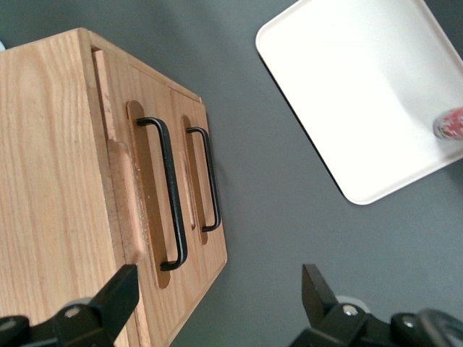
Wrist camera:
Input: The handle seen at (142, 122): how far in front of the fingers, along the direction the hand points (cm)? Format: JSON
Output: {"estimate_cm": 15.8}
Input: what's the side-to-side gap from the fingers to the handle seen at (142, 122)
Measure in cm. Format: JSON Positive means left.
Output: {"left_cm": 9.1}
Input: My camera shows the handle seen at (142, 122); should I move up or down in this frame to point straight at it? Format: JSON
Output: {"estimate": "up"}
